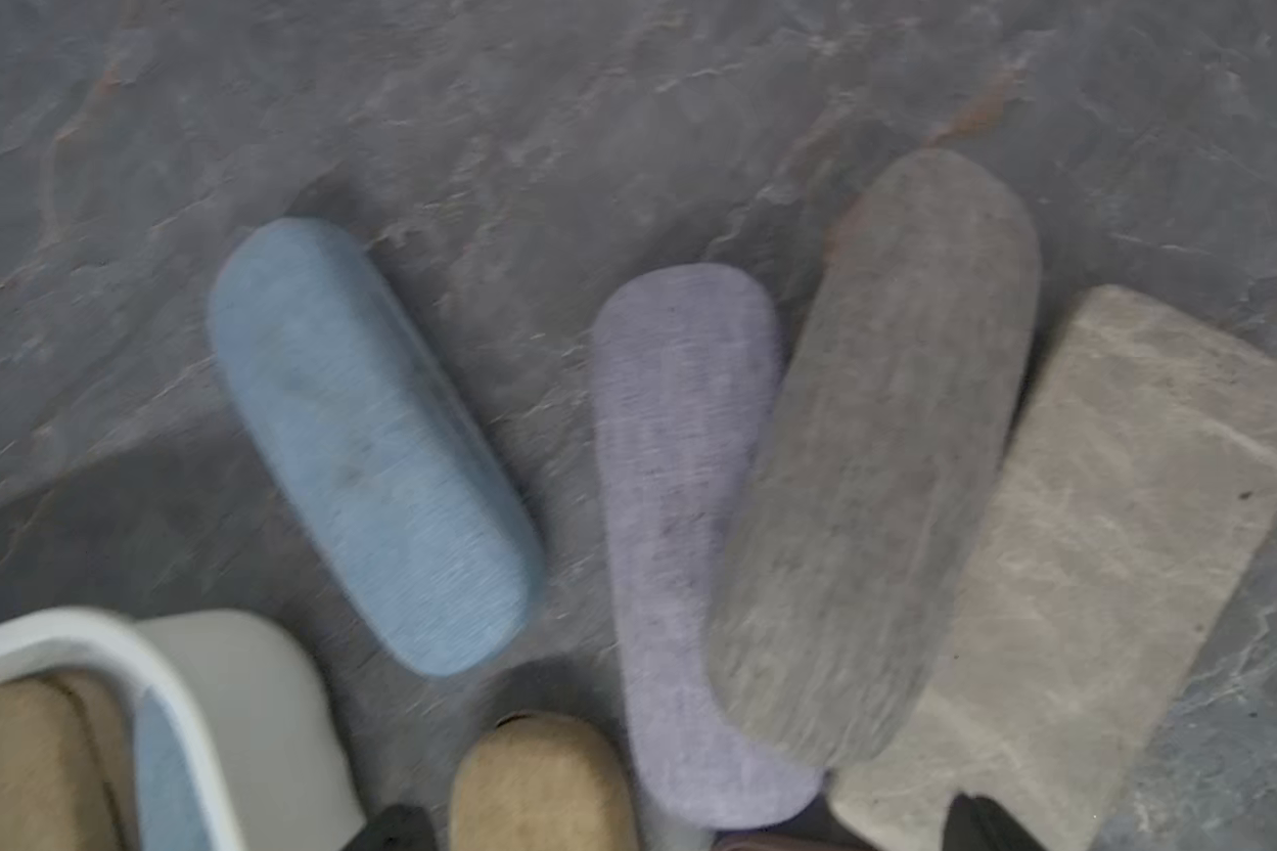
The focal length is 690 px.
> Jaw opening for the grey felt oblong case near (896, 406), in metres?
Best guess: 0.058 metres.
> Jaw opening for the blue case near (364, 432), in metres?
Best guess: 0.065 metres.
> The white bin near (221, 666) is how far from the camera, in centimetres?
21.6 centimetres.
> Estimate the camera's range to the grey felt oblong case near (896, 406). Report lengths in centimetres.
17.1 centimetres from the camera.
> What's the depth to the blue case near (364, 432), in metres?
I'd estimate 0.223 metres.
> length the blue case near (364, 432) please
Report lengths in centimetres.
I'd say 15.6 centimetres.
